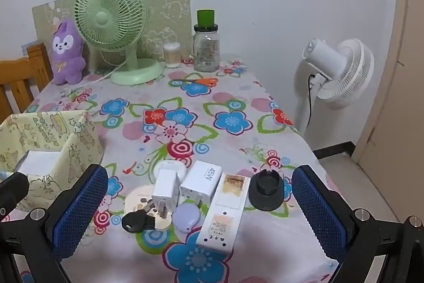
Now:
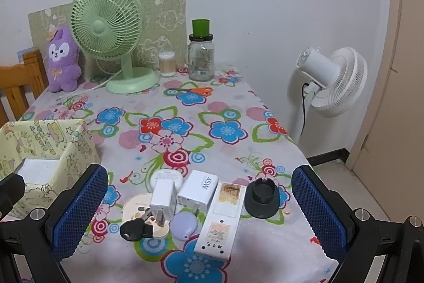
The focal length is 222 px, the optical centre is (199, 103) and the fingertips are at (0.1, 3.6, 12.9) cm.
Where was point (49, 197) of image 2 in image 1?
[50, 189]
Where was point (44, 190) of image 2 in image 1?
[45, 181]
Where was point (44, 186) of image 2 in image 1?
[45, 177]
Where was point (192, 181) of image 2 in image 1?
[195, 172]
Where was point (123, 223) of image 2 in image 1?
[125, 214]
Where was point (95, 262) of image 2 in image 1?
[97, 254]
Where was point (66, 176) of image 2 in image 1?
[68, 167]
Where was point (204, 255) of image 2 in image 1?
[206, 247]
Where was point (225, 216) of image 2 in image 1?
[228, 208]
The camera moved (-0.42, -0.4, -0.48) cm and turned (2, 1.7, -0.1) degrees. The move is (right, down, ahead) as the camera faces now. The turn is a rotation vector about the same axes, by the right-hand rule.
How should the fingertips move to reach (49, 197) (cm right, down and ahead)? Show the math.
Match in image 1: (50, 189)
Lens distortion: too large to triangulate
Depth ≈ 20.7 cm
Right of the camera ≈ -18.2 cm
Down from the camera ≈ 11.5 cm
Offset = (right, down, depth) − fingertips = (-18.2, 11.5, 20.7) − (0.1, 3.6, 12.9) = (-18.3, 7.9, 7.8) cm
Would the fingertips close on that exact spot? no
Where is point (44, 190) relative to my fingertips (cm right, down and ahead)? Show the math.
Match in image 1: (45, 181)
Lens distortion: too large to triangulate
Depth ≈ 20.1 cm
Right of the camera ≈ -18.2 cm
Down from the camera ≈ 10.3 cm
Offset = (right, down, depth) − fingertips = (-18.2, 10.3, 20.1) − (0.1, 3.6, 12.9) = (-18.3, 6.7, 7.2) cm
Would the fingertips close on that exact spot? no
